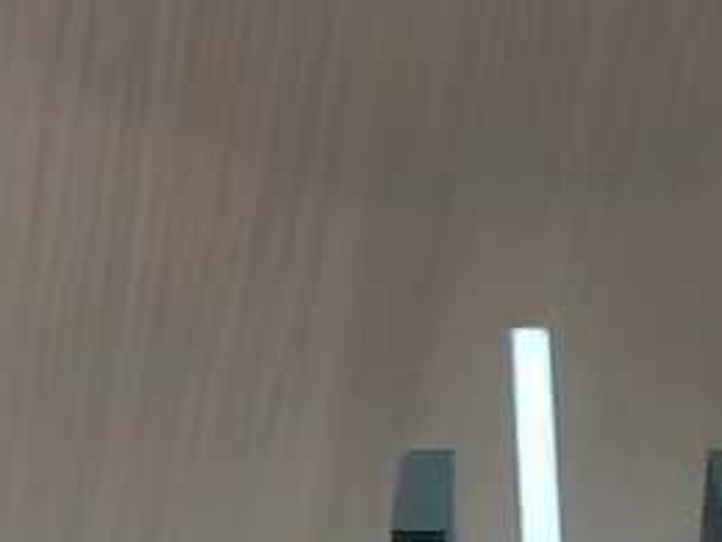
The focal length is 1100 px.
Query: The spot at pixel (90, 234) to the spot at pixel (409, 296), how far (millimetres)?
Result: 115
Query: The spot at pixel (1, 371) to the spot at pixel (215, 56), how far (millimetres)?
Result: 89
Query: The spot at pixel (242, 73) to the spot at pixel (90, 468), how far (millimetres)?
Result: 107
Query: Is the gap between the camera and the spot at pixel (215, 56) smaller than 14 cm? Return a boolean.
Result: False
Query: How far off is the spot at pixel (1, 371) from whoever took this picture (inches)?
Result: 10.4
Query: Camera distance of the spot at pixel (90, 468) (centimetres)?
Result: 29.1
